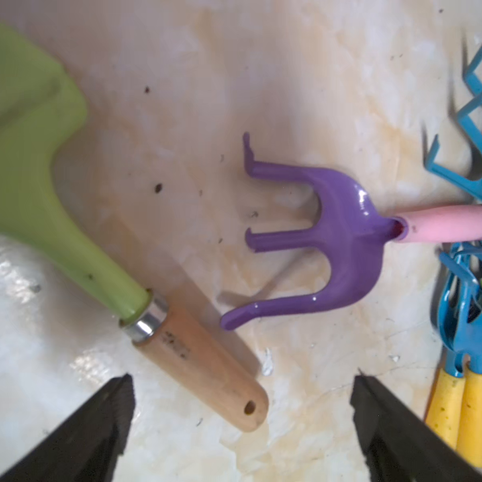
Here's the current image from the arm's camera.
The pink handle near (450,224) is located 7 inches from the end effector's fingertips.
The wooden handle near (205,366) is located 1 inch from the end effector's fingertips.
